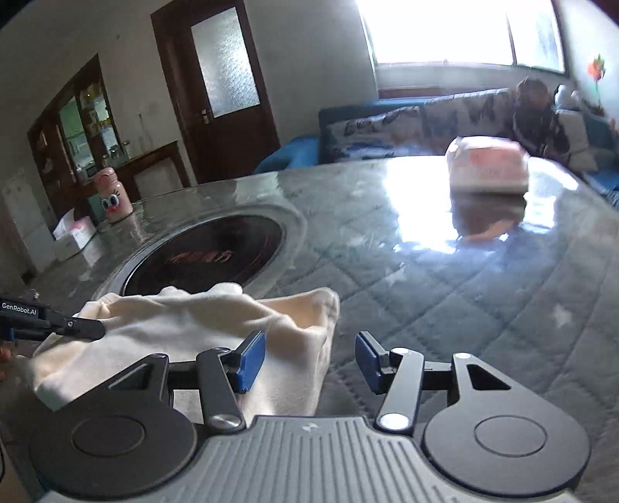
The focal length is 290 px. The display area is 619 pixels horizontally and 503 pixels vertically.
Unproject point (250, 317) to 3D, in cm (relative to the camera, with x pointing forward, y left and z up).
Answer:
(17.6, 3.7, -3.1)

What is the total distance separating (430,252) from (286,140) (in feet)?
6.498

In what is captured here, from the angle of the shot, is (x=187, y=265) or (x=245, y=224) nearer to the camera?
(x=187, y=265)

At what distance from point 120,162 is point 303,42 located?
1818 millimetres

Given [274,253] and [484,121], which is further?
[484,121]

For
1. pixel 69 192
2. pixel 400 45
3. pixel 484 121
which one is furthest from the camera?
pixel 69 192

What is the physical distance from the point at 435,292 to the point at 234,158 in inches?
97.70

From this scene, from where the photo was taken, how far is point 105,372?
162 mm

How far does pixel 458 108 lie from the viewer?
136.6 centimetres

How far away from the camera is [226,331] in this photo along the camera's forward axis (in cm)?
17.7

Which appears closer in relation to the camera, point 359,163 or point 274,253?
point 274,253

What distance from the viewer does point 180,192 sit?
0.698 metres

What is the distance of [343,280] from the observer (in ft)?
0.801

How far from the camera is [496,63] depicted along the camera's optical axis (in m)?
1.693

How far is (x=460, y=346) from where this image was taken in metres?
0.161

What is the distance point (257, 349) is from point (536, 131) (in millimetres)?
1803

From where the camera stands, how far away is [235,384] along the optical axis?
0.090 meters

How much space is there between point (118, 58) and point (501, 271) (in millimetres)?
3173

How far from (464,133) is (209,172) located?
2.118m

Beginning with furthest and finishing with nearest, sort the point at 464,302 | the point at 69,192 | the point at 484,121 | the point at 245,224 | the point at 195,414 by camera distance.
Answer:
1. the point at 69,192
2. the point at 484,121
3. the point at 245,224
4. the point at 464,302
5. the point at 195,414

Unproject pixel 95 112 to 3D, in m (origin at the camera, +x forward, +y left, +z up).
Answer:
(2.221, 2.435, 1.769)

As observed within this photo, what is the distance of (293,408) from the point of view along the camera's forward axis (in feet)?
0.423

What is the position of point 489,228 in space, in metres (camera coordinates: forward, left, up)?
(0.262, -0.191, 0.042)
